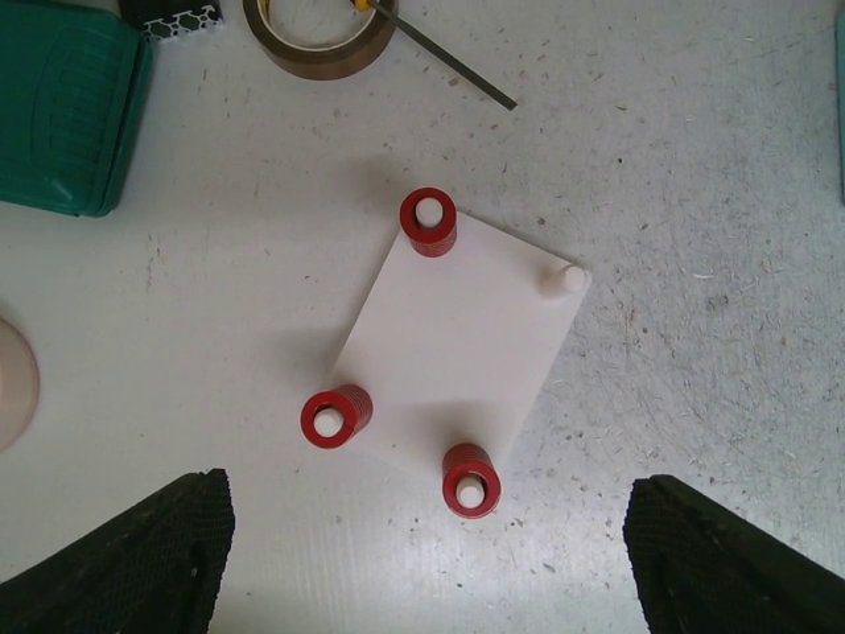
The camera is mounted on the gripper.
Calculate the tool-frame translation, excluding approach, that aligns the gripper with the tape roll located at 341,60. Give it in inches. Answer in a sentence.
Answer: The in-plane displacement from the gripper axis to the tape roll located at 341,60 amounts to 2.4 in to the left and 3.2 in up.
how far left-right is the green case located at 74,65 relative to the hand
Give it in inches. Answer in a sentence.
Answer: With respect to the gripper tips, the lateral displacement of the green case located at 74,65 is 8.5 in to the left.
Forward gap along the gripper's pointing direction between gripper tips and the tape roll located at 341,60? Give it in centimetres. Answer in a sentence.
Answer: The remaining forward travel before the fingers are even with the tape roll located at 341,60 is 29.3 cm.
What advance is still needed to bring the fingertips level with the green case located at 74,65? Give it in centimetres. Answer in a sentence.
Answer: The fingertips would draw even with the green case located at 74,65 after a forward move of 26.6 cm.
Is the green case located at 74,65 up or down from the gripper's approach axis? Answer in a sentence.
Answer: In the gripper's own frame, pointing straight at the green case located at 74,65 requires the gripper to move up.
